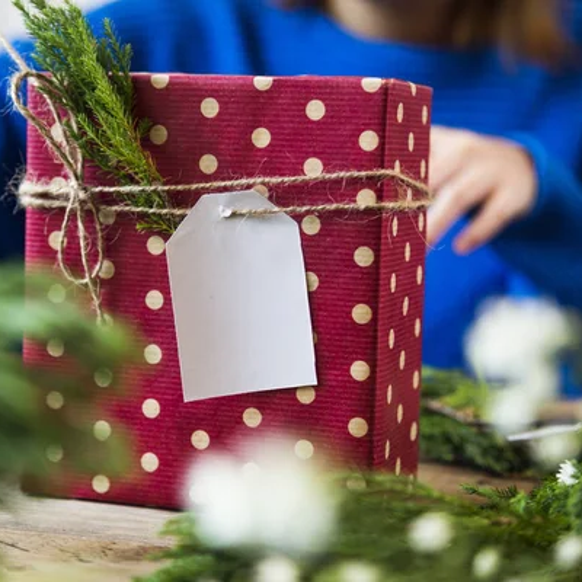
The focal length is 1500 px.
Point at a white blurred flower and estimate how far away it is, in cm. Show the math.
Position in the image: (262, 504)
Edge pixels: (188, 489), (335, 517)
Apparent size = sqrt((335 - 188)^2 + (517 - 489)^2) = 150 px
True size ≈ 5.2 cm
Depth = focal length * true size / apparent size = 1500 * 5.2 / 150 = 52.0 cm
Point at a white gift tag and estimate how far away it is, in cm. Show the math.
Position in the image: (240, 300)
Edge pixels: (226, 194), (250, 392)
Apparent size = sqrt((250 - 226)^2 + (392 - 194)^2) = 199 px
True size ≈ 8.6 cm
Depth = focal length * true size / apparent size = 1500 * 8.6 / 199 = 64.8 cm
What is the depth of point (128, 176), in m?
0.65
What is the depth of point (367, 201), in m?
0.63
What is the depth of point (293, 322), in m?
0.64
